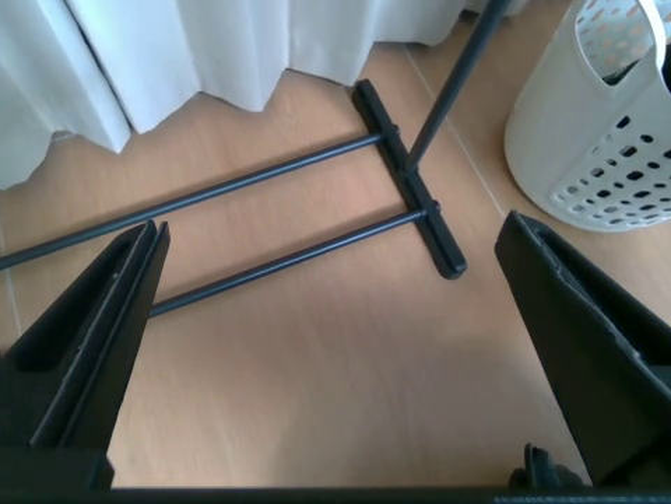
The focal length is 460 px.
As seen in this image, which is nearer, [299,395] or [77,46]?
[77,46]

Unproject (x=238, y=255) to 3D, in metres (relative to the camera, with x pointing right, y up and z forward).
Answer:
(-0.165, -0.005, 0.765)

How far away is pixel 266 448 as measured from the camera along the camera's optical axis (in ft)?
2.20

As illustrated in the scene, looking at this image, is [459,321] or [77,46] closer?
[77,46]

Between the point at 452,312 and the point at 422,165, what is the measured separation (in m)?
0.28

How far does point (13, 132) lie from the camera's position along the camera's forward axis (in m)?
0.66

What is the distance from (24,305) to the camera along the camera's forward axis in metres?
0.69

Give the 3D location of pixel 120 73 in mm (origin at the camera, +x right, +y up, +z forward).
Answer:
(-312, 260, 640)

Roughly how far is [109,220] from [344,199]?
40.7cm

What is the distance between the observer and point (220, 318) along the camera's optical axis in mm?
726

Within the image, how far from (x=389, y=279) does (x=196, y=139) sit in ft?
1.42

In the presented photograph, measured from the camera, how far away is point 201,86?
80.8 centimetres

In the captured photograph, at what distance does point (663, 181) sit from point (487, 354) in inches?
13.48

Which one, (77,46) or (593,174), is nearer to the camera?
(77,46)

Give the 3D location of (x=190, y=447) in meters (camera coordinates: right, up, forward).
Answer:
(-0.214, -0.288, 0.658)

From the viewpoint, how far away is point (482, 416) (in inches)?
28.42

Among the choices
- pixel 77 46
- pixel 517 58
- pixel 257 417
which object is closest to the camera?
pixel 77 46

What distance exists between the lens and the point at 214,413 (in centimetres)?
67.7

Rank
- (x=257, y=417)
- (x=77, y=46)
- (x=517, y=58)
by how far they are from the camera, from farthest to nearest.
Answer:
(x=517, y=58), (x=257, y=417), (x=77, y=46)

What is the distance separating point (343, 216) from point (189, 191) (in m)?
0.28

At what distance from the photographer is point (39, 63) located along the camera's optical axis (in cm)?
58.1

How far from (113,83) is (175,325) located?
37.7 cm

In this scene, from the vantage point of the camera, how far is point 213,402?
0.68 m
